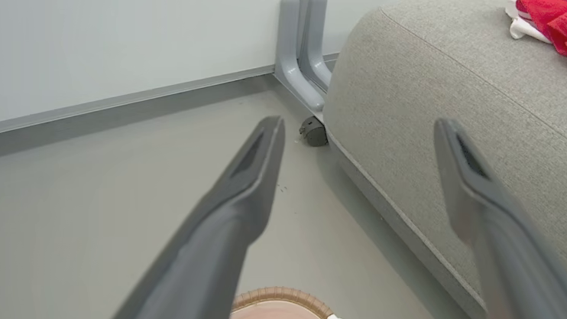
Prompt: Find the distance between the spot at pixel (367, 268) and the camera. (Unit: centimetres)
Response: Approx. 54.8 centimetres.

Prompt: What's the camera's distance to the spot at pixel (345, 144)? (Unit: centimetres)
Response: Approx. 54.3 centimetres.

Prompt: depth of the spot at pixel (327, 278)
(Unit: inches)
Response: Approx. 21.1 inches.

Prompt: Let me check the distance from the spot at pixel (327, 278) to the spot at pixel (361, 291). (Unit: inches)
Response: Approx. 2.0 inches.

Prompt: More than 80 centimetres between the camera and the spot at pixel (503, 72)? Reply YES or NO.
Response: NO.

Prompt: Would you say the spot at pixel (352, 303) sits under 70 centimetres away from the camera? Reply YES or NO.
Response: YES.

